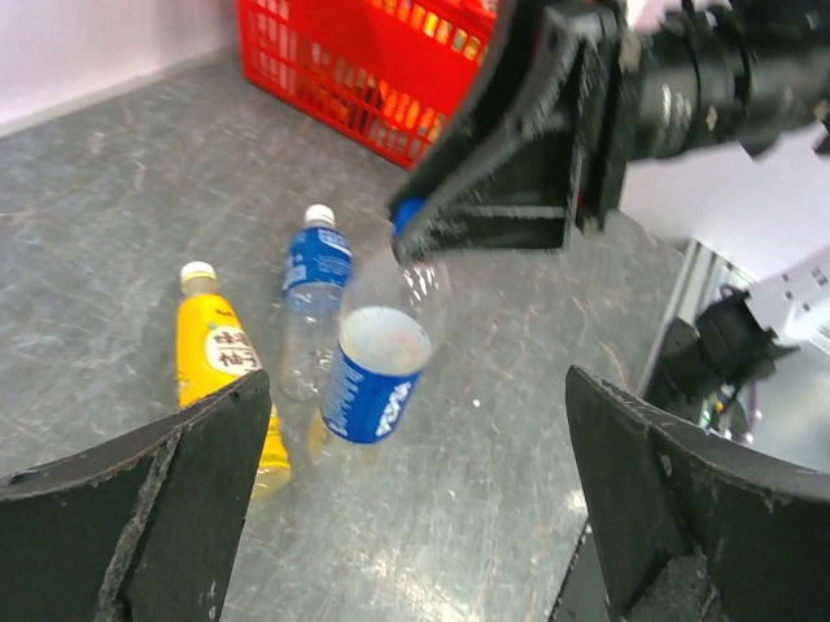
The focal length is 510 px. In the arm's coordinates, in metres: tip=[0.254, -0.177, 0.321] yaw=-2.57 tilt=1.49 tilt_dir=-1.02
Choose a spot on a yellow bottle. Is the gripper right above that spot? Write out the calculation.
Yellow bottle: pixel (214, 353)
Where the gripper would land: (308, 561)
Gap right in the image ≈ -0.097 m
Gap up in the image ≈ 0.137 m
Image right, in the arm's axes = (cos(yaw), sin(yaw)) = (cos(-2.57), sin(-2.57)) = (-0.841, -0.541)
Image up, in the arm's axes = (-sin(yaw), cos(yaw)) = (0.541, -0.841)
Move = gap right × image right + gap up × image up = -0.097 × (-0.841, -0.541) + 0.137 × (0.541, -0.841) = (0.156, -0.063) m
Target = tip + move = (0.254, -0.177) + (0.156, -0.063) = (0.410, -0.240) m
Length of the move = √(0.156² + (-0.063)²) = 0.168 m
Lined up (within 0.02 m)? 0.168 ≥ 0.02, so no
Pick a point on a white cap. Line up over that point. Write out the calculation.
White cap: pixel (318, 213)
Where the gripper would land: (308, 561)
Gap right in the image ≈ -0.035 m
Gap up in the image ≈ 0.328 m
Image right, in the arm's axes = (cos(yaw), sin(yaw)) = (cos(-2.57), sin(-2.57)) = (-0.841, -0.541)
Image up, in the arm's axes = (-sin(yaw), cos(yaw)) = (0.541, -0.841)
Move = gap right × image right + gap up × image up = -0.035 × (-0.841, -0.541) + 0.328 × (0.541, -0.841) = (0.207, -0.257) m
Target = tip + move = (0.254, -0.177) + (0.207, -0.257) = (0.461, -0.434) m
Length of the move = √(0.207² + (-0.257)²) = 0.330 m
Lined up before the move (within 0.02 m)? 0.330 ≥ 0.02, so no
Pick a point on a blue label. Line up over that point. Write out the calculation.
Blue label: pixel (318, 258)
Where the gripper would land: (308, 561)
Gap right in the image ≈ -0.029 m
Gap up in the image ≈ 0.251 m
Image right, in the arm's axes = (cos(yaw), sin(yaw)) = (cos(-2.57), sin(-2.57)) = (-0.841, -0.541)
Image up, in the arm's axes = (-sin(yaw), cos(yaw)) = (0.541, -0.841)
Move = gap right × image right + gap up × image up = -0.029 × (-0.841, -0.541) + 0.251 × (0.541, -0.841) = (0.160, -0.195) m
Target = tip + move = (0.254, -0.177) + (0.160, -0.195) = (0.414, -0.372) m
Length of the move = √(0.160² + (-0.195)²) = 0.252 m
Lined up before the move (within 0.02 m)? 0.252 ≥ 0.02, so no
